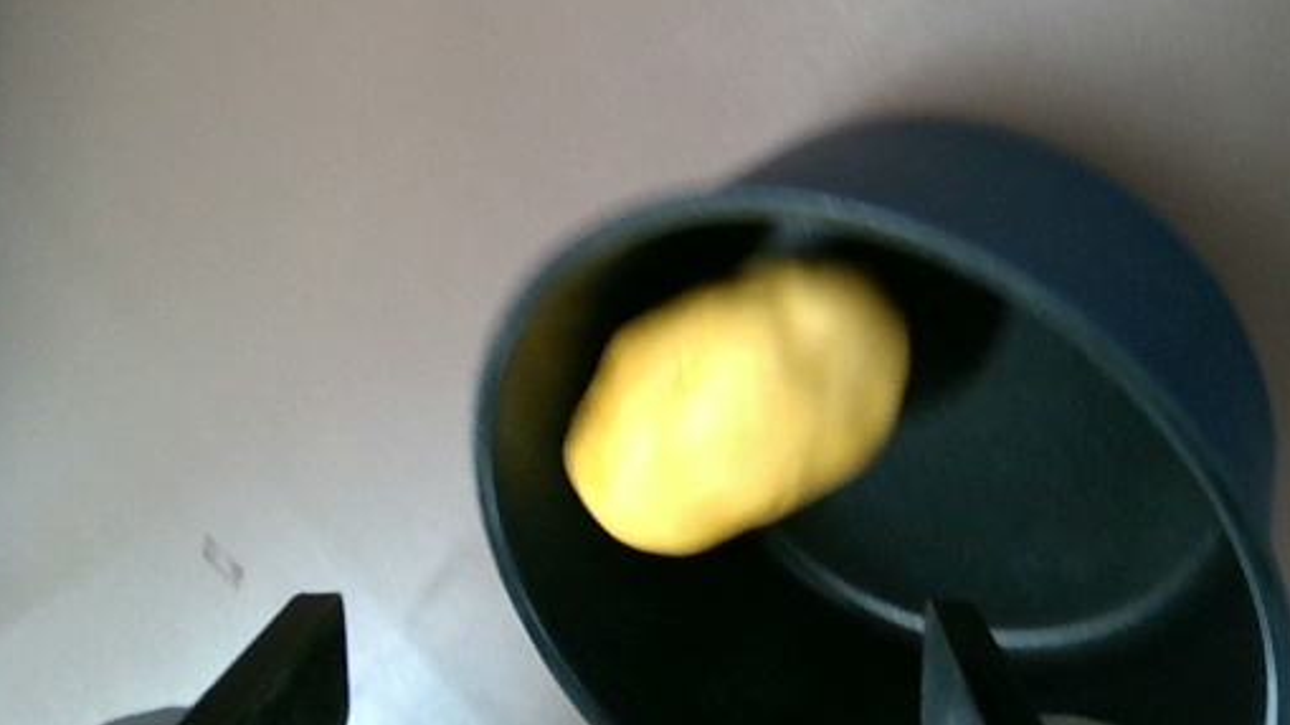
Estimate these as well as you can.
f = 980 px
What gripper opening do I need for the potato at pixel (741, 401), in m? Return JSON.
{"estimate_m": 0.056}
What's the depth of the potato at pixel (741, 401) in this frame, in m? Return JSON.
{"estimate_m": 0.210}
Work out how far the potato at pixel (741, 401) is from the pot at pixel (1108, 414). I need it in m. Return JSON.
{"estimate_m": 0.091}
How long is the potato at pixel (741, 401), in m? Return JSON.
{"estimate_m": 0.086}
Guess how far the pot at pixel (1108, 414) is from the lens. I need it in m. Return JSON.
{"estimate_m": 0.233}
